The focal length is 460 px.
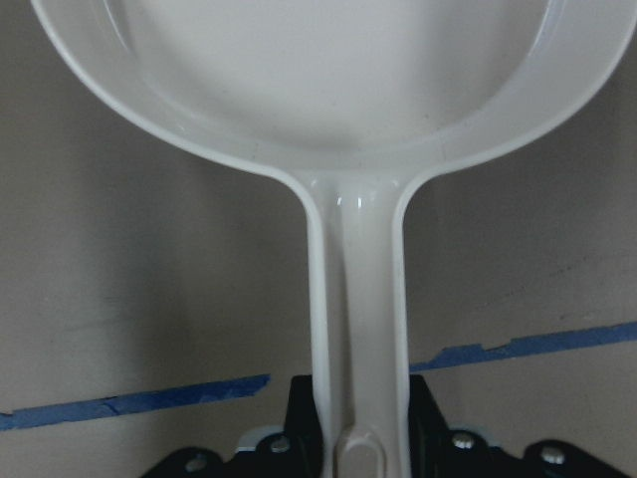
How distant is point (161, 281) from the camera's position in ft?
0.741

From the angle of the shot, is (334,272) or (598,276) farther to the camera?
(598,276)

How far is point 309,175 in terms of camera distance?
0.507ft

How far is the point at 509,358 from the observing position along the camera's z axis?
0.793 ft

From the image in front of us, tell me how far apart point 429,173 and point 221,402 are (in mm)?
156

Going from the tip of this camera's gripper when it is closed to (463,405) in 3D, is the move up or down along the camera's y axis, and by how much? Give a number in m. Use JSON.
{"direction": "down", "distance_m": 0.029}

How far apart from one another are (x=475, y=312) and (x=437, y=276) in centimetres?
2.8

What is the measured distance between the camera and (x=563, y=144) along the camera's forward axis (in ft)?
0.769

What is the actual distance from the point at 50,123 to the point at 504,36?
0.213 metres

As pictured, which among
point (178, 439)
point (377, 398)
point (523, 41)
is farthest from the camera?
point (178, 439)

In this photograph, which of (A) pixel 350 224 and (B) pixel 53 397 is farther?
(B) pixel 53 397

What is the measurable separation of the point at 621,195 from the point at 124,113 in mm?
238

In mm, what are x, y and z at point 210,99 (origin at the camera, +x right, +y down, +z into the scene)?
(-48, -62, 202)

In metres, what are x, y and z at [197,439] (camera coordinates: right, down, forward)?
(-0.063, 0.101, 0.234)

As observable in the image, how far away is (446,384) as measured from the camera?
24.0 cm

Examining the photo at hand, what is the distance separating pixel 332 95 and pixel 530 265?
0.436 ft

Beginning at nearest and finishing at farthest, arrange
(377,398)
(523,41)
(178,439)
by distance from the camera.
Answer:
(377,398), (523,41), (178,439)

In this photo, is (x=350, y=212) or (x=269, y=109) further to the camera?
(x=269, y=109)

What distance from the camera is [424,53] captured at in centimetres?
21.1

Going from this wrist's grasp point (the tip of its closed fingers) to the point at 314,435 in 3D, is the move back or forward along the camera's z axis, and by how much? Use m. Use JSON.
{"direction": "back", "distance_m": 0.032}

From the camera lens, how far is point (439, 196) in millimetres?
232

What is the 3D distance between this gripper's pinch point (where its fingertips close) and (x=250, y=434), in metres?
0.092

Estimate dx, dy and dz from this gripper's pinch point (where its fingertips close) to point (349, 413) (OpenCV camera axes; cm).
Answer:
(-0.3, -0.2, -1.3)

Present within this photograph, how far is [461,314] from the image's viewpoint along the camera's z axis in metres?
0.238

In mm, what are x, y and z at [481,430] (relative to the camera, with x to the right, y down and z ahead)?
(84, 100, 243)

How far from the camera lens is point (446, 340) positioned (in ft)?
0.783

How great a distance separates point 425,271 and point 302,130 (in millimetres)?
93
